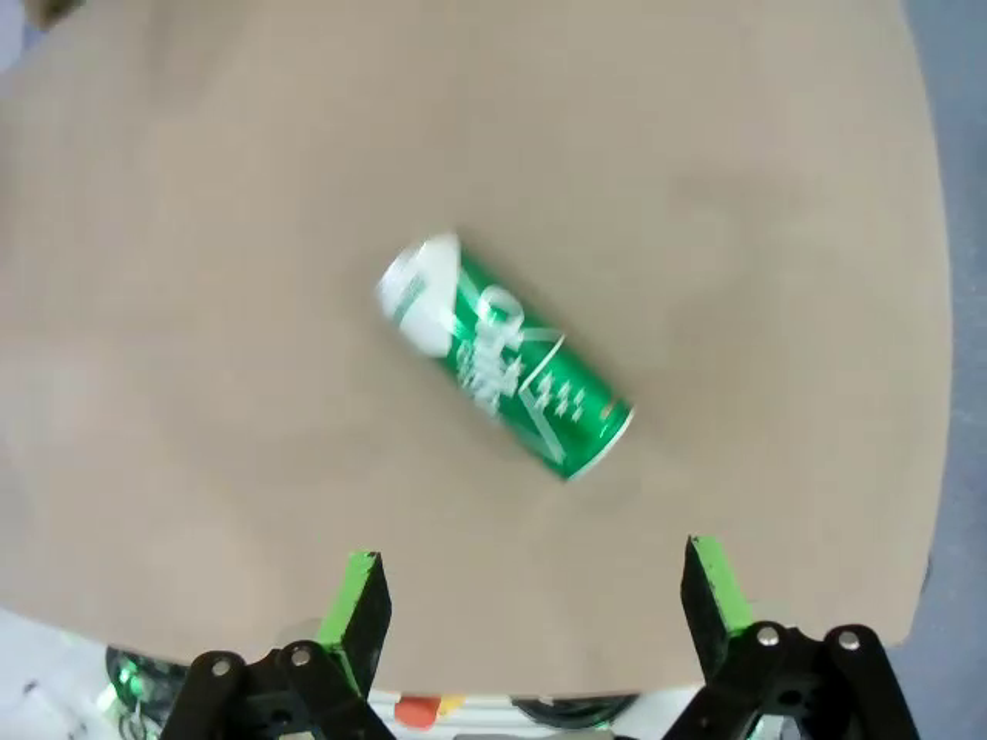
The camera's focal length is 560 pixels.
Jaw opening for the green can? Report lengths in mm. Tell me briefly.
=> 46 mm or so.
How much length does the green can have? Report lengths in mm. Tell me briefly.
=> around 125 mm
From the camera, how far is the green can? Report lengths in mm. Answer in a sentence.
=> I'd say 237 mm.
